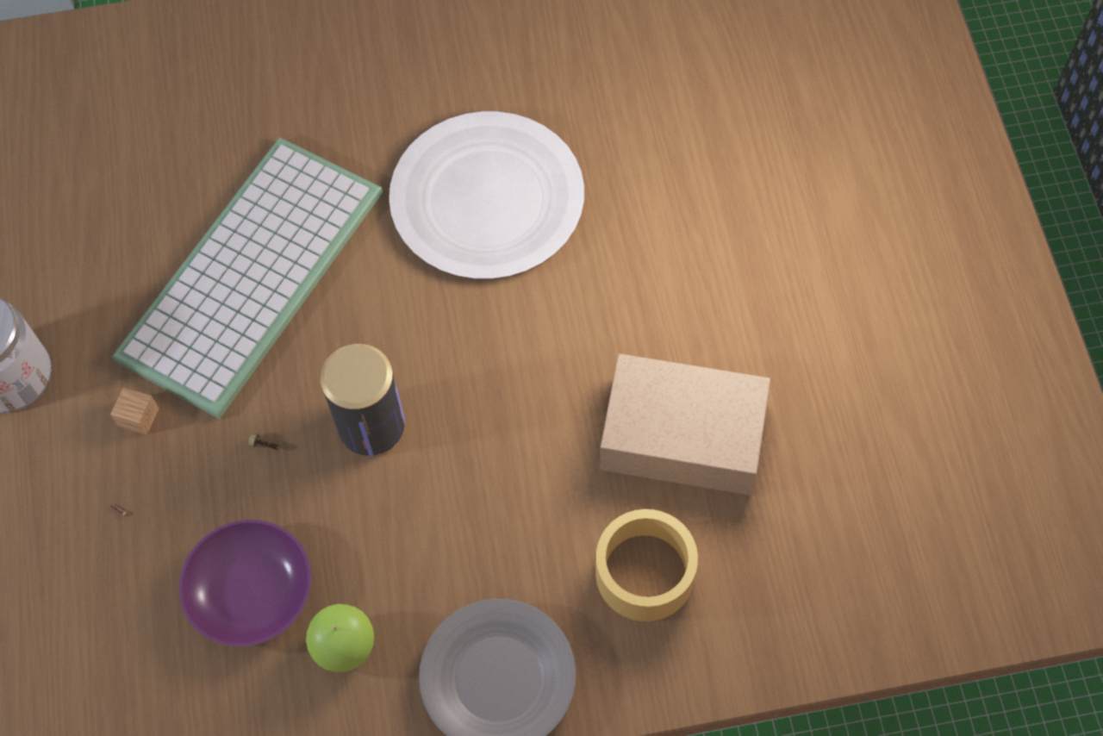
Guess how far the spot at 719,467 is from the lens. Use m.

about 1.47 meters

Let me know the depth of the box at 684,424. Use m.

about 1.49 meters

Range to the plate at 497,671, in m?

about 1.45 meters

